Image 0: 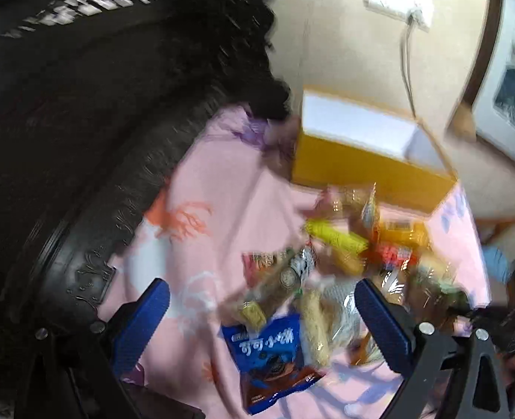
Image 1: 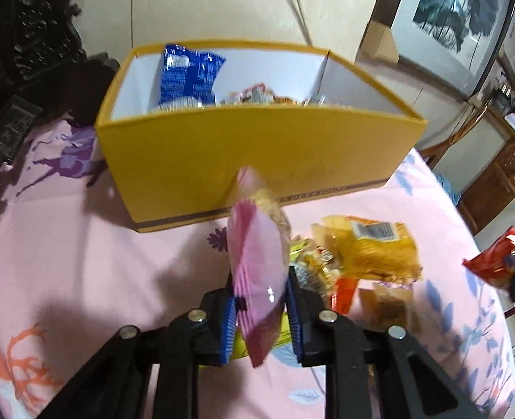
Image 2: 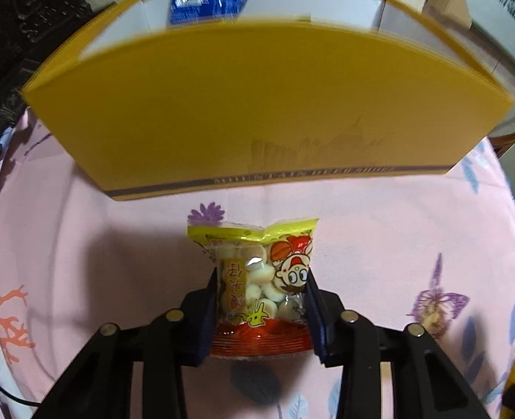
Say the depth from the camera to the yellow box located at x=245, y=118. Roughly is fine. 106 mm.
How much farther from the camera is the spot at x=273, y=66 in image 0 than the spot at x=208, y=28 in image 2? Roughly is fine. 475 mm.
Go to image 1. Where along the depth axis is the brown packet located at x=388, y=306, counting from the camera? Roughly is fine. 175 mm.
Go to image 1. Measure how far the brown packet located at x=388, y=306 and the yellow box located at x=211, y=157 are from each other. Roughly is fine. 201 mm.
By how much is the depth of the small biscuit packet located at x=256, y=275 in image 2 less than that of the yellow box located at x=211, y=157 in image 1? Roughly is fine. 56 mm.
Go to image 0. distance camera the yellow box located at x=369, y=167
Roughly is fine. 347 mm.
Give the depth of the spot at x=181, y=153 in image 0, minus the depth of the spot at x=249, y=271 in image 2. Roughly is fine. 278 mm.
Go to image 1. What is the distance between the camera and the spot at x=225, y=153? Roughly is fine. 159 mm.
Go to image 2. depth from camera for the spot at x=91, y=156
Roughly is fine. 110 mm.
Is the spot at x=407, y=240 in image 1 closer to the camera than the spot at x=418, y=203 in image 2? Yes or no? No.
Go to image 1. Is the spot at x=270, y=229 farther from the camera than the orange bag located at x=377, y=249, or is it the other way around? The orange bag located at x=377, y=249.
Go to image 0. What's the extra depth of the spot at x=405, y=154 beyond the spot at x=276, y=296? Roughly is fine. 272 mm.
